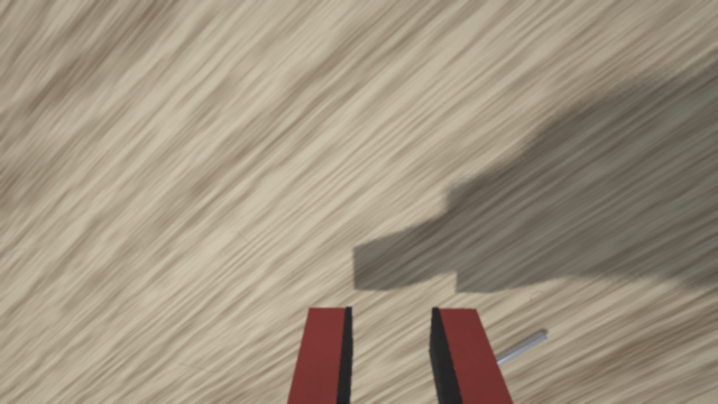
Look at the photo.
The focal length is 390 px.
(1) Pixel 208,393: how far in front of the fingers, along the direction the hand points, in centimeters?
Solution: 2.9 cm
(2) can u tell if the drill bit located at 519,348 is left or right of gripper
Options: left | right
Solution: right
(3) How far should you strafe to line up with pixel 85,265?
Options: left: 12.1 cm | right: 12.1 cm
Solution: left: 12.1 cm
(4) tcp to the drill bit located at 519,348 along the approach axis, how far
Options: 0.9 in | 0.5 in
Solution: 0.9 in
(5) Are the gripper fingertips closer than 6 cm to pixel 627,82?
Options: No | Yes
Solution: No
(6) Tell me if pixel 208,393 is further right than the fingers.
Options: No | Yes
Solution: No
